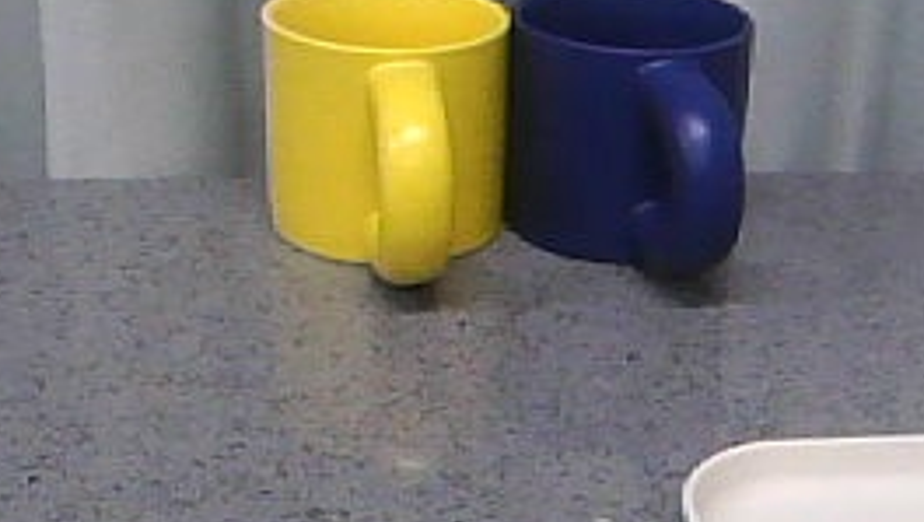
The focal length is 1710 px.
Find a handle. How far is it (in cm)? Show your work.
Location: (680, 232)
Opposite edges: (684, 276), (695, 63)
Apparent size = √((695 − 684)² + (276 − 63)²) = 213 px
Physical size ≈ 7.4 cm
Distance from the camera = focal length × physical size / apparent size = 1710 × 7.4 / 213 = 59.4 cm
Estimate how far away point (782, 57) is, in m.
0.696
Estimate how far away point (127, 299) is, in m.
0.585
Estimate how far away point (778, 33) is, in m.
0.689
